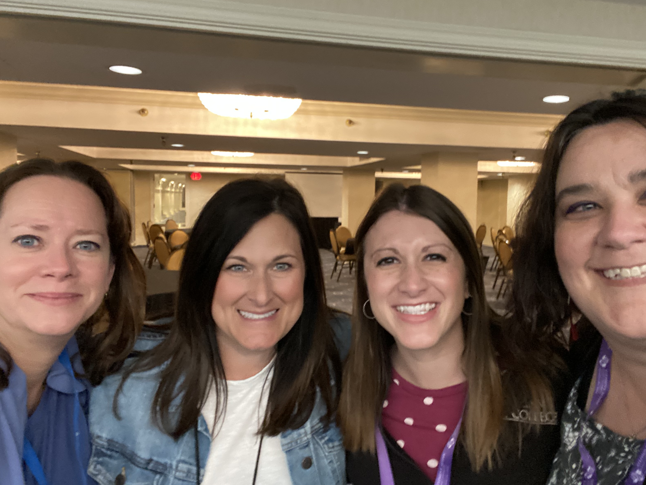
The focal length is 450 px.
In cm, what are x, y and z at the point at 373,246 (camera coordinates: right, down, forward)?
(16, 1, 138)

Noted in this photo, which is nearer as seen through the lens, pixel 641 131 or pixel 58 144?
pixel 641 131

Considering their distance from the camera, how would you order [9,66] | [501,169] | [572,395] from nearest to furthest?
[572,395]
[9,66]
[501,169]

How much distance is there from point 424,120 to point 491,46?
158 inches

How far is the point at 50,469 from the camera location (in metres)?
1.22

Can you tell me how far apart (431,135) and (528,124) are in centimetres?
149

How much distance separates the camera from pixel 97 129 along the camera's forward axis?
18.1ft

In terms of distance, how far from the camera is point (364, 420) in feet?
4.34

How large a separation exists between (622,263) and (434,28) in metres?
1.75

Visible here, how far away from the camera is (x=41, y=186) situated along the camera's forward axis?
125 cm

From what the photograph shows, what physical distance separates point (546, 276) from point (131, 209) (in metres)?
15.4

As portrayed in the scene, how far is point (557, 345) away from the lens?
1352mm

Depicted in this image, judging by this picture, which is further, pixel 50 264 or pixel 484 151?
pixel 484 151

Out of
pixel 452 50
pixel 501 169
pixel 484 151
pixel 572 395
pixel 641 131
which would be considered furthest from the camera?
pixel 501 169

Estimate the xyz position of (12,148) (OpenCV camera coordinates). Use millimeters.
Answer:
(-4197, -1282, 6446)

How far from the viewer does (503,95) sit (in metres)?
3.74

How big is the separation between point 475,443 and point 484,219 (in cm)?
1965

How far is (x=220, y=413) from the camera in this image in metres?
1.32

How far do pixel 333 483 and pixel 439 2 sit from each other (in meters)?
2.19

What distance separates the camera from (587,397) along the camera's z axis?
3.73 ft

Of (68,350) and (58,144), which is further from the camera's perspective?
(58,144)

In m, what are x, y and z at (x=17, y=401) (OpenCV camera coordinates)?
(-0.72, 0.38, 1.13)

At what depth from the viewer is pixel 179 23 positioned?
2053 mm
